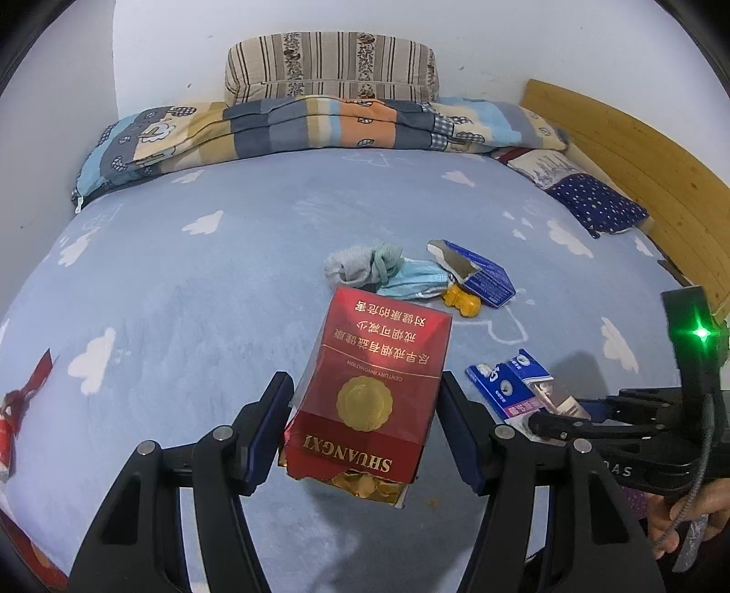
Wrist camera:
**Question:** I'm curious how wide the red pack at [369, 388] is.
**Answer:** around 4.9 cm

